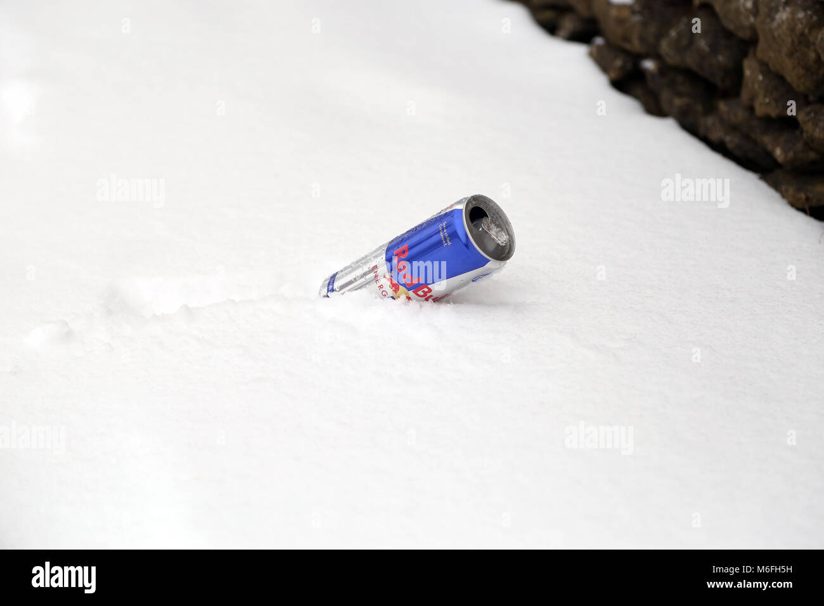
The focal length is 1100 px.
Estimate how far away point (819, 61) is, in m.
0.857
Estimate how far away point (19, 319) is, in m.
0.793
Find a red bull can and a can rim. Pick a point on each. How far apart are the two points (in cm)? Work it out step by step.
Red bull can: pixel (433, 255), depth ≈ 73.5 cm
Can rim: pixel (494, 212), depth ≈ 74.7 cm
Gap in the image plane ≈ 5.1 cm
Depth gap = 74.7 - 73.5 = 1.2 cm
Total distance = √(gap in the image plane² + depth gap²) = √(5.1² + 1.2²) = 5.2 cm
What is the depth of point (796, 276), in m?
0.828
